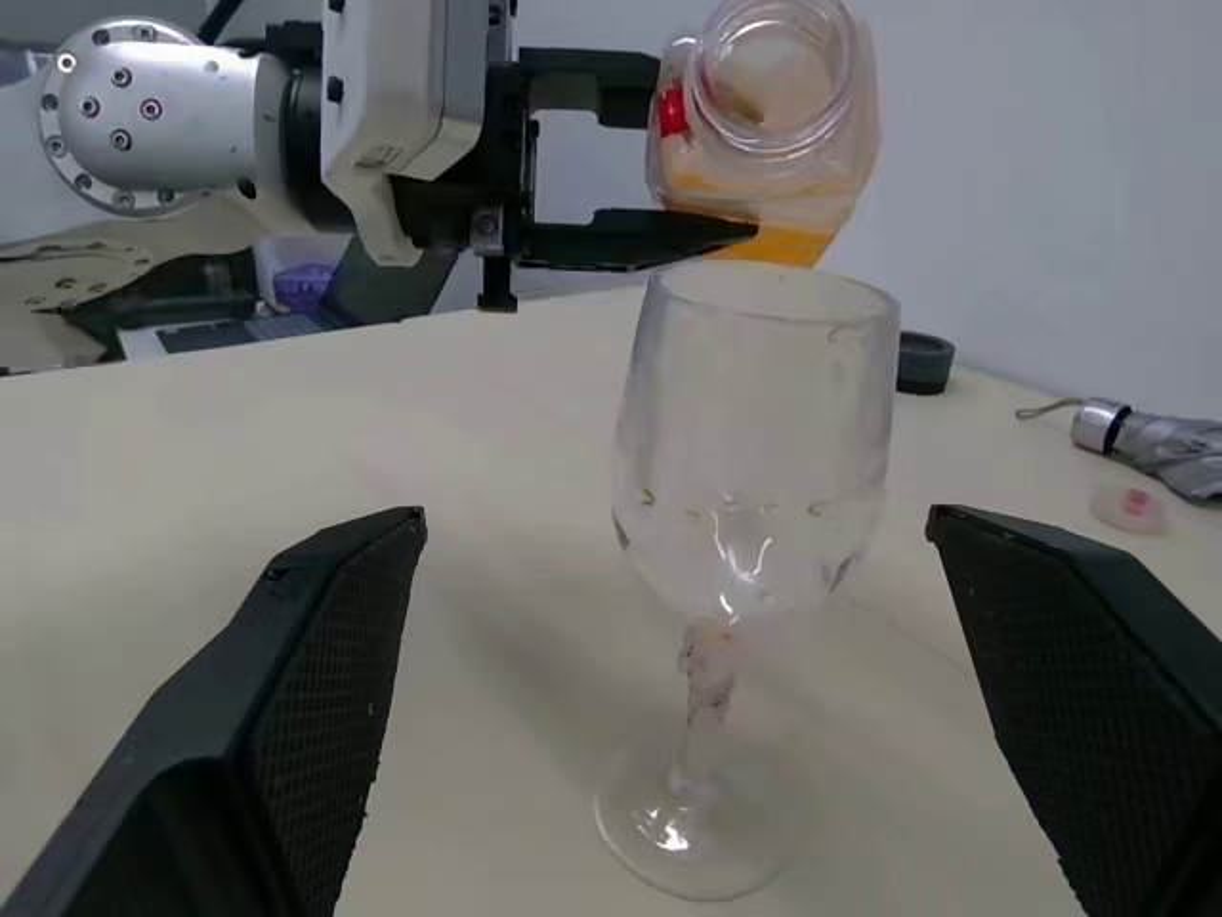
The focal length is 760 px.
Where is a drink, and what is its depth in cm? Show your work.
Position in the image: (764, 209)
Edges: (650, 133), (879, 133)
Span in pixels = 879 − 650 = 229 px
True span ≈ 6.2 cm
Depth = focal length × true span / span in pixels = 760 × 6.2 / 229 = 20.6 cm
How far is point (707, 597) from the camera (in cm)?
18.9
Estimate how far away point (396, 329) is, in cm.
70.0
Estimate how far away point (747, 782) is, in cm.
26.1
